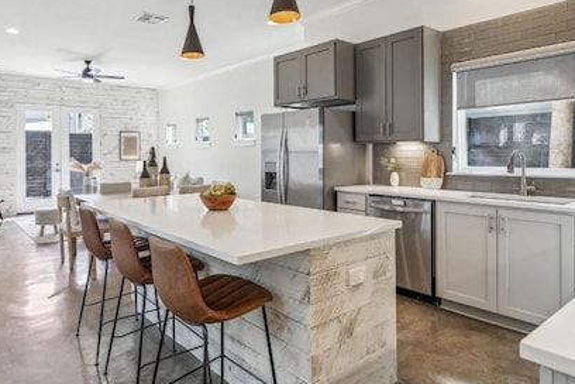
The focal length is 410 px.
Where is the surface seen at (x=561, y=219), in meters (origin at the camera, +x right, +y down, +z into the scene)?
(1.76, 0.16, 2.91)

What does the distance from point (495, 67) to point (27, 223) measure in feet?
24.7

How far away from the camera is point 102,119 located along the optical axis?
8.90 meters

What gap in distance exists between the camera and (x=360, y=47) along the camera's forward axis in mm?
4228

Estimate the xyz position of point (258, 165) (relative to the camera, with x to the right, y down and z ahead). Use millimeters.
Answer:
(-523, -460, 6958)

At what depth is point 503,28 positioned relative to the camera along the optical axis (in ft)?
11.7

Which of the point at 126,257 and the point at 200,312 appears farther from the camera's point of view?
the point at 126,257

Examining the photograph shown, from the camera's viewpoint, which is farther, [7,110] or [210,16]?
[7,110]

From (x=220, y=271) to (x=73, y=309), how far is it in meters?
1.72

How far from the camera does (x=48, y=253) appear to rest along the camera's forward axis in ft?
16.6

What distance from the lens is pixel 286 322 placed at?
190cm

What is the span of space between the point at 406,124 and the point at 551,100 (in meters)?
1.09

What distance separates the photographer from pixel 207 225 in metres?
2.11

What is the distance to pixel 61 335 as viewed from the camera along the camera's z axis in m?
2.86

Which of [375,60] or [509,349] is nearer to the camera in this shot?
[509,349]

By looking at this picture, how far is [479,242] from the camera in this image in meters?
3.30

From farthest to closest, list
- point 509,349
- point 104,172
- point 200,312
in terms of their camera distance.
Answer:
point 104,172 > point 509,349 > point 200,312

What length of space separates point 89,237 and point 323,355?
1615mm

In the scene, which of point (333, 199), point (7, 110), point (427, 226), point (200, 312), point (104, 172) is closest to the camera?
point (200, 312)

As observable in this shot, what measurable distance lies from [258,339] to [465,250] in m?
2.00

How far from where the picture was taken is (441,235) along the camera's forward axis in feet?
11.5

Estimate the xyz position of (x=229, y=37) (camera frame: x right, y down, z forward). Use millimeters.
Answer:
(-874, -2279, 5780)

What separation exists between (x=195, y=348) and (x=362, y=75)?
9.95 ft
